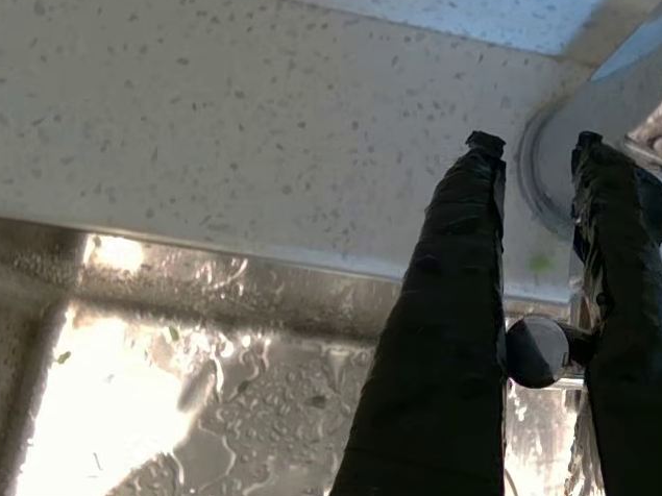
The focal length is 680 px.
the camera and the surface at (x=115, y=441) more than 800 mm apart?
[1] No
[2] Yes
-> [1] No
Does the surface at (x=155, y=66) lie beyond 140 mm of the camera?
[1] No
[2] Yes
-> [2] Yes
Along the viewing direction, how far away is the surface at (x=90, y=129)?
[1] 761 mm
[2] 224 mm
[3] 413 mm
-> [2] 224 mm
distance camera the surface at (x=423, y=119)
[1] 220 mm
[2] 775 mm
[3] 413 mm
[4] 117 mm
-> [1] 220 mm
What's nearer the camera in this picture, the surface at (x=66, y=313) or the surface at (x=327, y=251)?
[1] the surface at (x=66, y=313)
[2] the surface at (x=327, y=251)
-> [2] the surface at (x=327, y=251)
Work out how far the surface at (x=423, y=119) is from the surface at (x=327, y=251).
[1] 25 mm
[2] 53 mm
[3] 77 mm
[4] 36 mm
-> [2] 53 mm
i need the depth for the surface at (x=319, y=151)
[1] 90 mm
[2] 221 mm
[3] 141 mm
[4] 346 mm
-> [2] 221 mm
